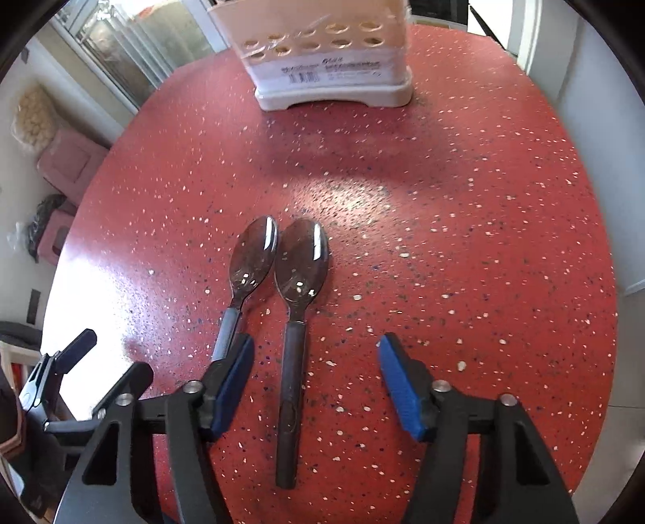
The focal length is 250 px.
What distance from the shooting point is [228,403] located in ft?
0.25

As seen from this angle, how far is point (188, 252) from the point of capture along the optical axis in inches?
7.04

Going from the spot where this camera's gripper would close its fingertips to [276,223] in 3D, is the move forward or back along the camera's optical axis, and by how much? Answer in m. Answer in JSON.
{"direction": "forward", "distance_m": 0.036}

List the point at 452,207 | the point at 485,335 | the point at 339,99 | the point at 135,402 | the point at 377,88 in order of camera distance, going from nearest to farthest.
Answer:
the point at 135,402 < the point at 485,335 < the point at 452,207 < the point at 377,88 < the point at 339,99

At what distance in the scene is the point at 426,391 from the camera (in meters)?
0.07

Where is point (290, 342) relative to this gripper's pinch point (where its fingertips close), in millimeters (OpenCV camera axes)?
(-15, 0, 2)

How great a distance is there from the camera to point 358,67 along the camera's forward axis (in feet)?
0.48

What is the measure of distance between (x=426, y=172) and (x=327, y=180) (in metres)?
0.07

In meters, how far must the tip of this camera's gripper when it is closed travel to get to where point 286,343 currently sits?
0.02

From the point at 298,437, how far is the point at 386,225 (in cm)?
13.7

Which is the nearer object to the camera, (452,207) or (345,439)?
(345,439)

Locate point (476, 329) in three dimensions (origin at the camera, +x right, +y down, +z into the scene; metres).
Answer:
(0.090, 0.030, 0.116)

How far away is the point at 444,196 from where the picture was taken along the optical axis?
144mm

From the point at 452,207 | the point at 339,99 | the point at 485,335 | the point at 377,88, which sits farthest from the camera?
the point at 339,99

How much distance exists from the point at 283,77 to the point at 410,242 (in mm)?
181

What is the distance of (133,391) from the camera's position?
100 mm

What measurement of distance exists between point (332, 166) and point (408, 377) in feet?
0.49

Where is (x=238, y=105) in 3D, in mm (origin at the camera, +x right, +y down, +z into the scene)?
(-93, -203, 234)

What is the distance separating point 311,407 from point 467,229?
0.466 ft

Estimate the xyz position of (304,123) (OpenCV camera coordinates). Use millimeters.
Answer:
(-10, -137, 193)

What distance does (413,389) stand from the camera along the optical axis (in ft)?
0.24

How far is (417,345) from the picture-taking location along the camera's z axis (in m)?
0.12

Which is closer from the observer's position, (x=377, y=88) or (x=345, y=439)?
(x=345, y=439)

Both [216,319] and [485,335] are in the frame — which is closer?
[485,335]

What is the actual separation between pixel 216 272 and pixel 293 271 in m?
0.06

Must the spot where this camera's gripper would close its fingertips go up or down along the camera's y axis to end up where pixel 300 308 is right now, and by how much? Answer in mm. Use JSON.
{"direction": "up", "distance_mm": 19}

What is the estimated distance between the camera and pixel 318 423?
122 mm
